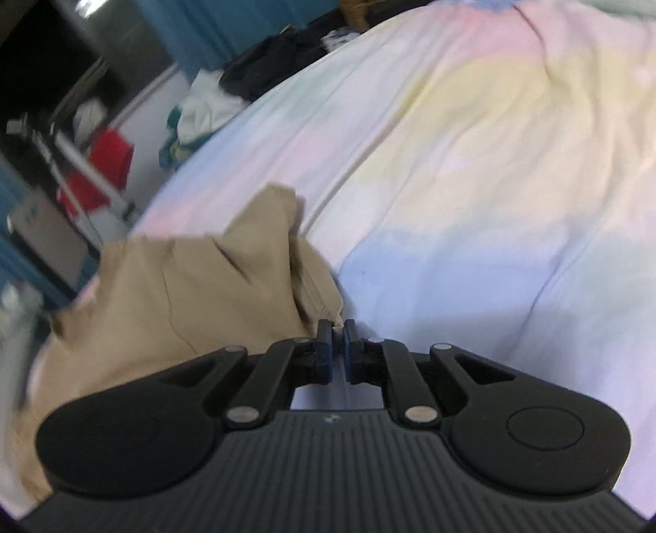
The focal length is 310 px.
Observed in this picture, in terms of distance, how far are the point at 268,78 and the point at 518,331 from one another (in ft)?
3.441

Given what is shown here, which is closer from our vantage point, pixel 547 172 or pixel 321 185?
pixel 547 172

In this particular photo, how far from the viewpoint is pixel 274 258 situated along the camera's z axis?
0.629ft

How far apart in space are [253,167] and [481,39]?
36.7cm

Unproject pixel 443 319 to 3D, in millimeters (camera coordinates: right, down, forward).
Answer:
(58, 34, 149)

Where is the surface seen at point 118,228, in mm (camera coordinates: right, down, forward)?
(-1099, -133, 1278)

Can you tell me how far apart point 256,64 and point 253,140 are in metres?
0.738

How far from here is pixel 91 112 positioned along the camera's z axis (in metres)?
1.330

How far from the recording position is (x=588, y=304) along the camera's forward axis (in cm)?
11.2

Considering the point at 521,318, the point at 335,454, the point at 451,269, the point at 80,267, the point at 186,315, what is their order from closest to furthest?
the point at 335,454 < the point at 521,318 < the point at 451,269 < the point at 186,315 < the point at 80,267

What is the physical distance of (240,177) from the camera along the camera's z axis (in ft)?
1.115

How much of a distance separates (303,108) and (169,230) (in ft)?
0.790

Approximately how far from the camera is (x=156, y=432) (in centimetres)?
4.6

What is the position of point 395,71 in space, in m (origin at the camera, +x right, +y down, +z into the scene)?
(0.081, -0.236, 0.336)

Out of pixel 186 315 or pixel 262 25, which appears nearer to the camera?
pixel 186 315

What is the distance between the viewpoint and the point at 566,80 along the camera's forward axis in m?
0.201

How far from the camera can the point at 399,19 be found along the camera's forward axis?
46.0cm

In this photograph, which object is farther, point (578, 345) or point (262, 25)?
point (262, 25)

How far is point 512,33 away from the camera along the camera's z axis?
0.297 m

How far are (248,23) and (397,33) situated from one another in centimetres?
112.4

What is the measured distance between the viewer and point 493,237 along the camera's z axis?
0.163 metres

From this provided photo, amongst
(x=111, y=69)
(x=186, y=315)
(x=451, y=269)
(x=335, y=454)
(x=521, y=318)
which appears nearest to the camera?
(x=335, y=454)

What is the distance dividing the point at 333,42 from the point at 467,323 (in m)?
1.257
